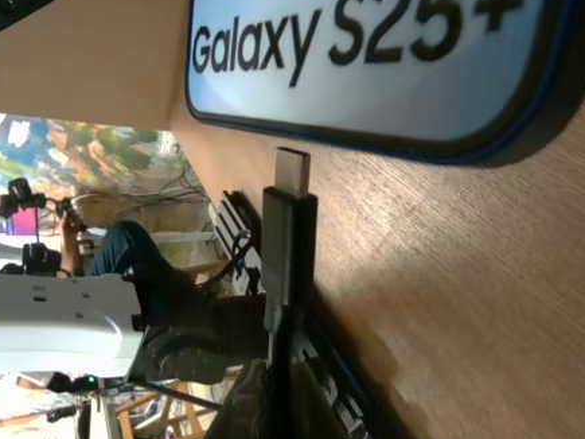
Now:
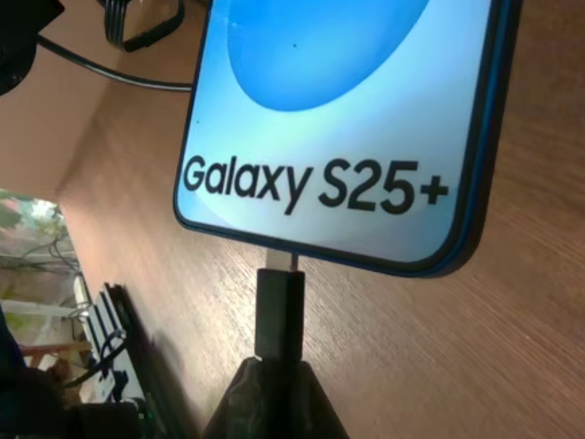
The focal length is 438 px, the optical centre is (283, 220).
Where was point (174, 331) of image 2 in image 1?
hidden
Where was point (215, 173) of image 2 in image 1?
moved
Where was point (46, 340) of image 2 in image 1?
[196, 262]
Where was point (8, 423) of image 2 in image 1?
[160, 317]
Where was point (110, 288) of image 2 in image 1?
[229, 195]
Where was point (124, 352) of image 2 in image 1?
[251, 249]
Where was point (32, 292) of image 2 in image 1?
[176, 223]
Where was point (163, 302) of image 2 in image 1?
hidden
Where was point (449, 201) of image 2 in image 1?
moved
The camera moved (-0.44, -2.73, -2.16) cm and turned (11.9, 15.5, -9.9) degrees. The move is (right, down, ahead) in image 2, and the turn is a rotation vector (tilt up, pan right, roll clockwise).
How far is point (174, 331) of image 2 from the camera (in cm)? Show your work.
In image 1: hidden, so can't triangulate
Depth by eye ~ 43.9 cm
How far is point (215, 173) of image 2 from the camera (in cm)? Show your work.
In image 1: it moved, so can't triangulate
Depth by eye ~ 10.3 cm
